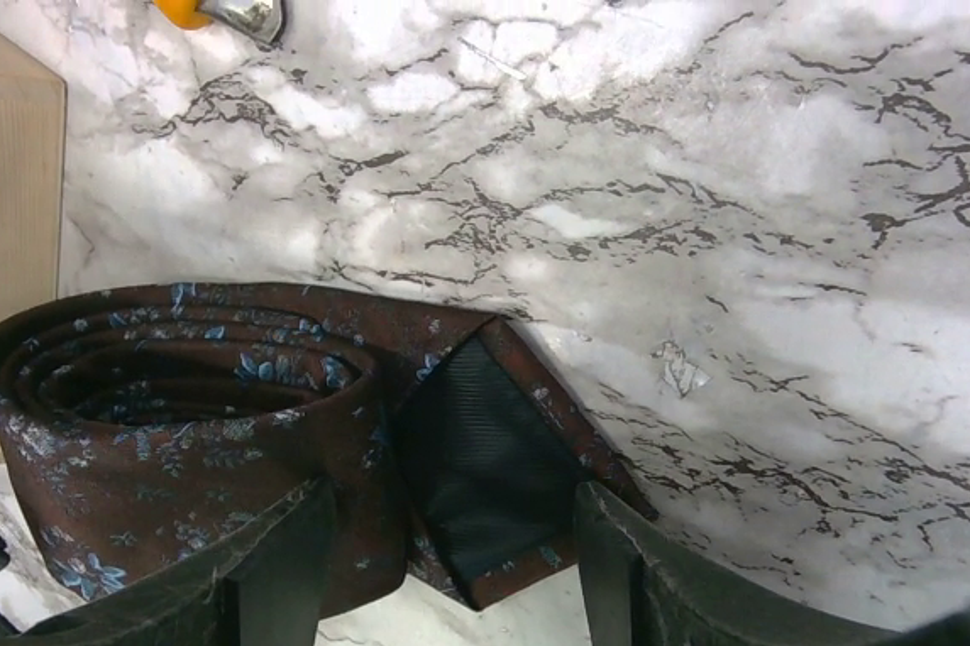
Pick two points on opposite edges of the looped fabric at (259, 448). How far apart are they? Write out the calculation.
Real size ≈ 13.4 cm
Edges: (2, 444), (613, 455)
Size in pixels = √((613 − 2)² + (455 − 444)²) = 611 px
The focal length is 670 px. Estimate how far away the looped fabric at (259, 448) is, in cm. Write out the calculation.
Depth = focal length × real size / size in pixels = 670 × 13.4 / 611 = 14.7 cm
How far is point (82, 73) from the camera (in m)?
0.21
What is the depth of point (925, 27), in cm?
9.9
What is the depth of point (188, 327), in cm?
17.0
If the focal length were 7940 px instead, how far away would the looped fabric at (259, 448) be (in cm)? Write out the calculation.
Depth = focal length × real size / size in pixels = 7940 × 13.4 / 611 = 174.1 cm
